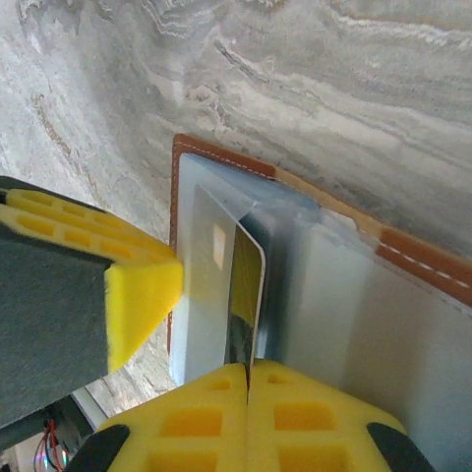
**Question:** Forward distance along the gripper's pointing direction, fingertips to the silvery credit card @ (x=222, y=285)?
(A) 3.1 centimeters (B) 4.6 centimeters (C) 1.4 centimeters (D) 2.0 centimeters
**Answer:** (A)

**Question:** In the gripper frame, how far must I translate up or down so I'm aligned with the silvery credit card @ (x=222, y=285) in centimeters?
**Answer:** Up 0.8 centimeters.

**Question:** I need to line up with the silvery credit card @ (x=222, y=285). How far sideways in centimeters?
**Answer:** Left 0.7 centimeters.

